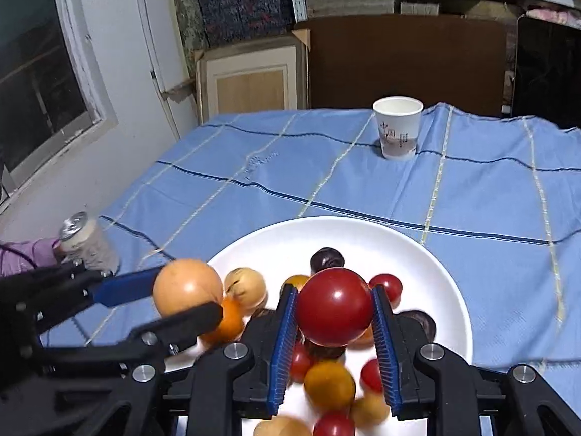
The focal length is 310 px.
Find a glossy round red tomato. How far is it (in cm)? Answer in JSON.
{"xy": [334, 314], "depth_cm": 10.6}
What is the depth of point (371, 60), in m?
1.163
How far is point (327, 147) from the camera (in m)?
0.513
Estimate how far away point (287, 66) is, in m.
1.239
